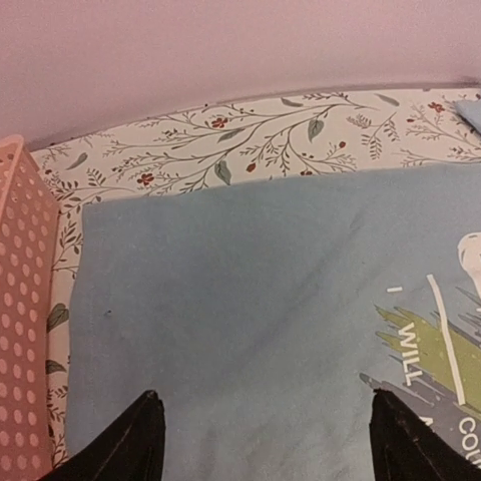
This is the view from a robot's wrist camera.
If the robot turns its camera a little to the right, does the pink basket located at 1,222 move toward the middle of the view? Answer: No
Hit the pink basket located at 1,222 from its left side, as seen in the image: would it move toward the picture's middle? Answer: Yes
